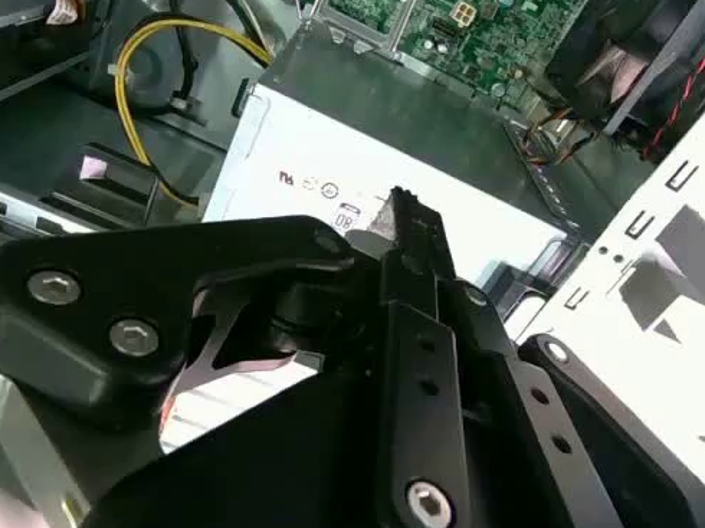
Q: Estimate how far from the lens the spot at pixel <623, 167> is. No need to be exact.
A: 237 mm
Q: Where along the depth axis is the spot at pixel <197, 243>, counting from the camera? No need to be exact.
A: 100 mm
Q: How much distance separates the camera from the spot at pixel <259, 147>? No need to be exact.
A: 213 mm
